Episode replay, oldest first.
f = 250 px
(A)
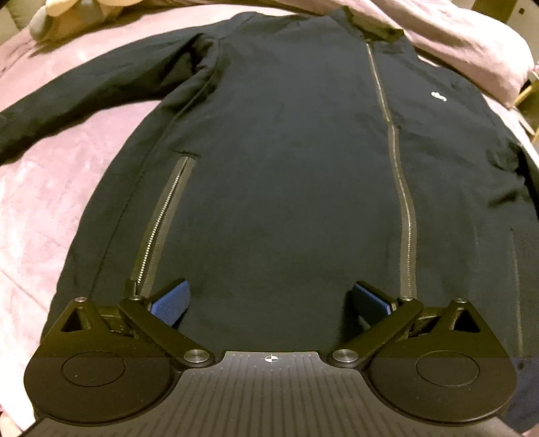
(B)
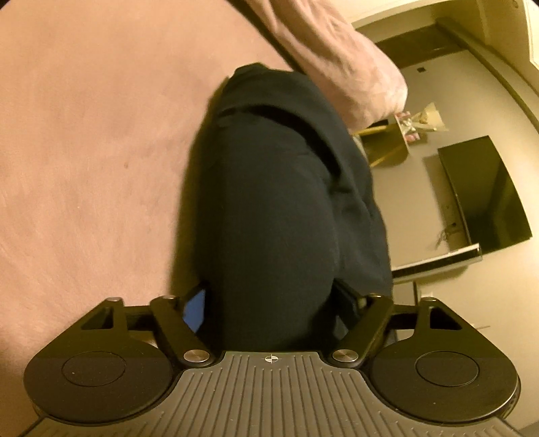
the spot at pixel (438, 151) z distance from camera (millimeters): 1711
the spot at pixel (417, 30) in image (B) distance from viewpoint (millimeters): 2390
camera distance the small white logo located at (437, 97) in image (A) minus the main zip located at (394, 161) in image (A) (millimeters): 85
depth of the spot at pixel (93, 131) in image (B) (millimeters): 134
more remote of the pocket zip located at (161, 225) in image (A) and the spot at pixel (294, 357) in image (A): pocket zip located at (161, 225) in image (A)
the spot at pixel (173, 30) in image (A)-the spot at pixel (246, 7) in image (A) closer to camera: spot at pixel (173, 30) in image (A)
